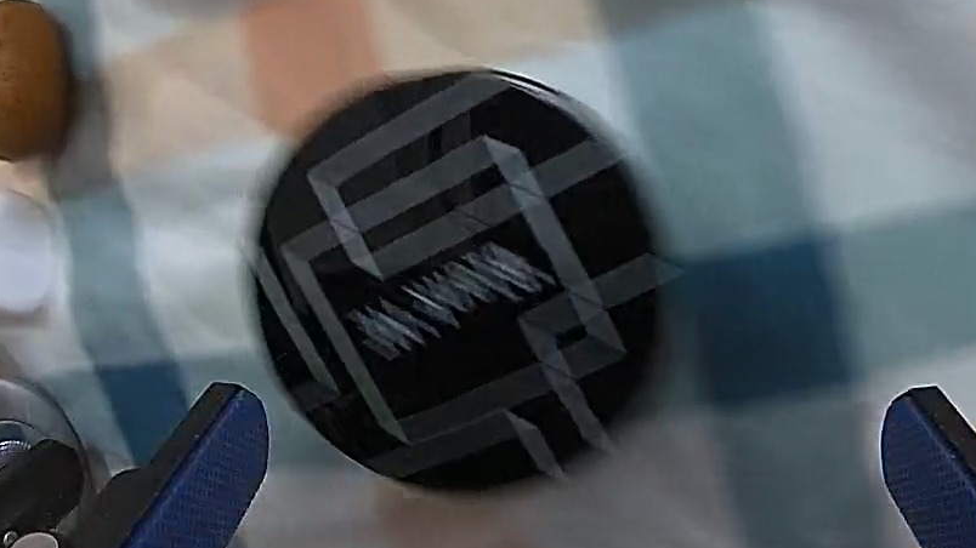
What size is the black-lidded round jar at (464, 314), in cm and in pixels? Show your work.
Actual span ~ 9.9 cm
Endpoints: (409, 78), (505, 487)
Span in pixels = sqrt((505 - 409)**2 + (487 - 78)**2) = 420 px
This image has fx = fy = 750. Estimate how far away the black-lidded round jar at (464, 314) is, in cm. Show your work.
Distance from the camera = focal length * actual span / span in pixels = 750 * 9.9 / 420 = 17.7 cm
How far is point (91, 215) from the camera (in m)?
0.18
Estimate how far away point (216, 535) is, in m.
0.09
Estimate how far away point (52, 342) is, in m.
0.18
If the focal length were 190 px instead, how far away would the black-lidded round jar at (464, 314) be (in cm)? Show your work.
Distance from the camera = focal length * actual span / span in pixels = 190 * 9.9 / 420 = 4.5 cm
